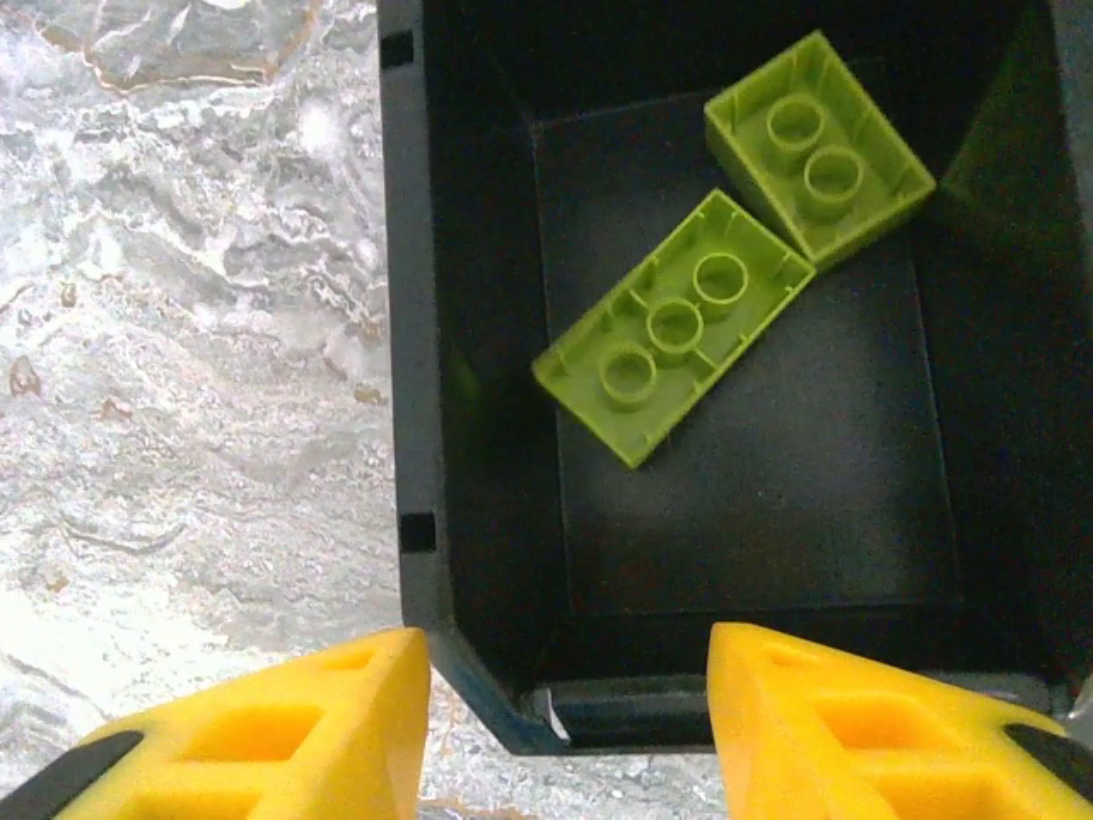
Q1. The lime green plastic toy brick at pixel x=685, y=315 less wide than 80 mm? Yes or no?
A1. yes

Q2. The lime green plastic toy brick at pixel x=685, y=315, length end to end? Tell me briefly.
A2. About 63 mm.

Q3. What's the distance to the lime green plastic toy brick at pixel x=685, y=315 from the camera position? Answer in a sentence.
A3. I'd estimate 163 mm.

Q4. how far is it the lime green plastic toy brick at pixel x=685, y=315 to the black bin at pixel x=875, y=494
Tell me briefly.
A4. Around 67 mm.

